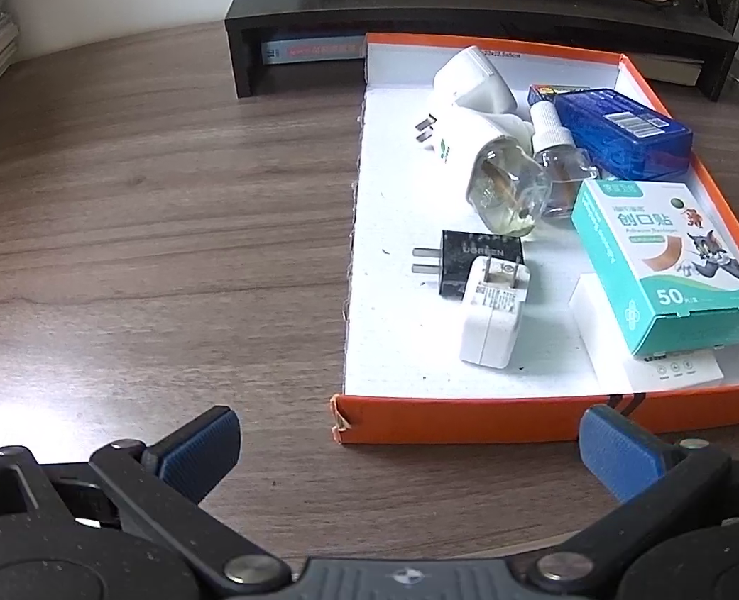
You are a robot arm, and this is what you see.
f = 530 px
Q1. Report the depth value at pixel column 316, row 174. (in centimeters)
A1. The camera is 35.7 centimeters from pixel column 316, row 174.

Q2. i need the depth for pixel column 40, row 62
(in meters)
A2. It's about 0.528 meters away.

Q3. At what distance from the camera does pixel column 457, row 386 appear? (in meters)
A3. Somewhere near 0.251 meters.

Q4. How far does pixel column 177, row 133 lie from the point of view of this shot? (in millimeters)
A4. Looks like 397 millimeters.

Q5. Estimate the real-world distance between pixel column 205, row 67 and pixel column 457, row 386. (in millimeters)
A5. About 406 millimeters.

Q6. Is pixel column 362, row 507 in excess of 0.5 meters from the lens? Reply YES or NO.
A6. NO

